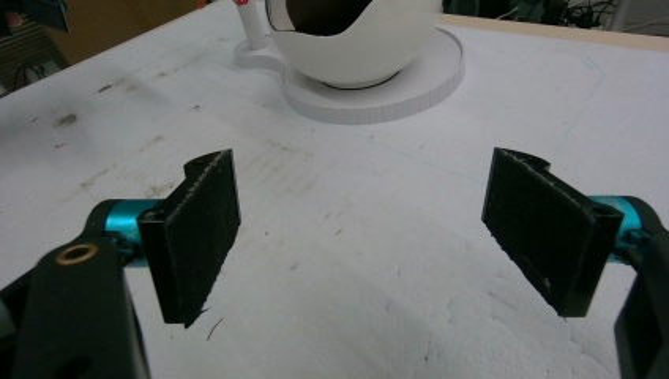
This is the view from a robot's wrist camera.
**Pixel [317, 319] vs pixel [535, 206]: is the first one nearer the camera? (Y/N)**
N

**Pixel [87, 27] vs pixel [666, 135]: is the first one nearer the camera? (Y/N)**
N

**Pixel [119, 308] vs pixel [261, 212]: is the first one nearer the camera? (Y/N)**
Y

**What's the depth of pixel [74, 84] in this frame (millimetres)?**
436 mm

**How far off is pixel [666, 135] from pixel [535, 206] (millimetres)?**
199 mm

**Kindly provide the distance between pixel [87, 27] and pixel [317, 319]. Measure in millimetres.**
1951 mm

